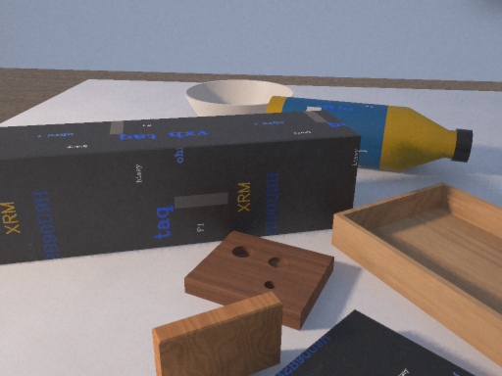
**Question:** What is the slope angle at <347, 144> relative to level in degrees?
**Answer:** roughly 90°

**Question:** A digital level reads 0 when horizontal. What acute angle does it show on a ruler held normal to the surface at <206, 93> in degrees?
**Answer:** roughly 30°

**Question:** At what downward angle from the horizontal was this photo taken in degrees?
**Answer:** roughly 25°

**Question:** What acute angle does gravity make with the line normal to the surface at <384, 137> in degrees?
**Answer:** roughly 72°

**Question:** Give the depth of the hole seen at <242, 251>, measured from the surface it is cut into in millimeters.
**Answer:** roughly 6 mm

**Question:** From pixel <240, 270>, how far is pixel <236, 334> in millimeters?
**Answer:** roughly 74 mm

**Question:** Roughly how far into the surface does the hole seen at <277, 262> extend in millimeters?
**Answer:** roughly 3 mm

